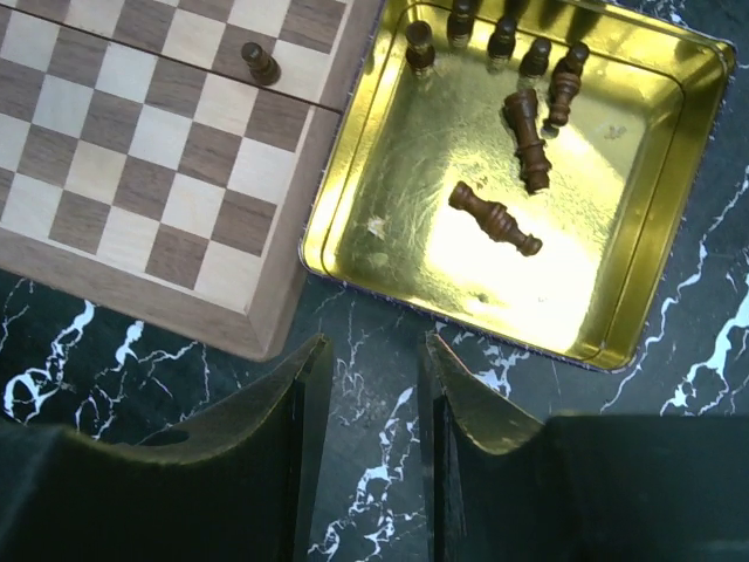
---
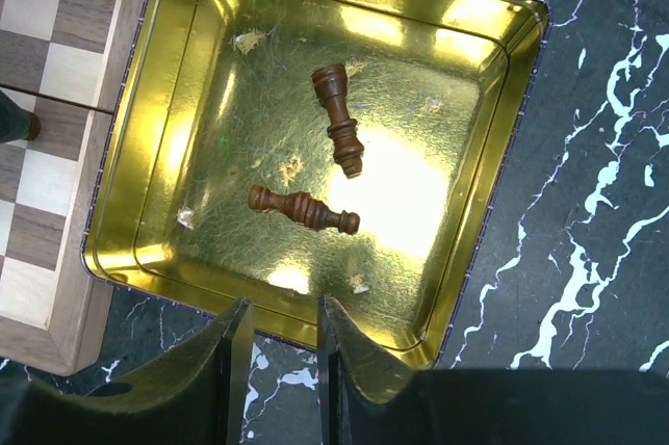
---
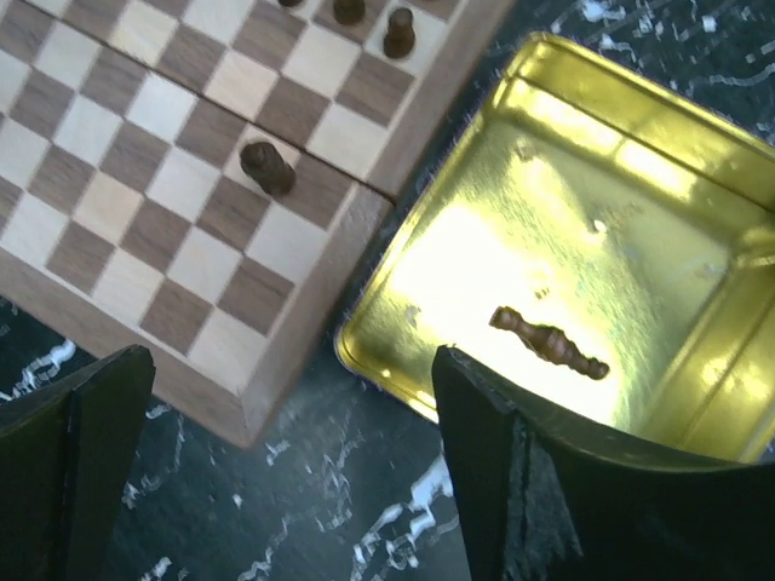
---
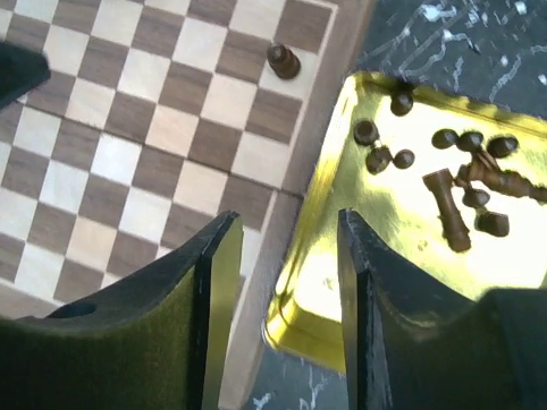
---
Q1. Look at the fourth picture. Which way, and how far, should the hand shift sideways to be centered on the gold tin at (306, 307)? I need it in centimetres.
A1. Right: 0.5 centimetres

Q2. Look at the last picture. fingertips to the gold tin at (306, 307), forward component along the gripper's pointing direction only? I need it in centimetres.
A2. 5.3 centimetres

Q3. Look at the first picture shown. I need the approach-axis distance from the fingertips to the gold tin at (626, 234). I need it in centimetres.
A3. 12.1 centimetres

